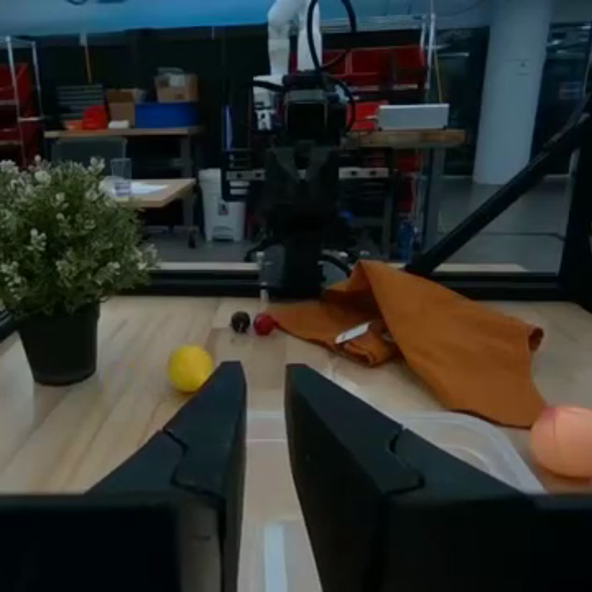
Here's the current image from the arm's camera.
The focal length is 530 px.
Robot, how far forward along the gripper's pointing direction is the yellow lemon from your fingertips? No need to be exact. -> About 0.35 metres along the axis.
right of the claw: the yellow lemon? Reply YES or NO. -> NO
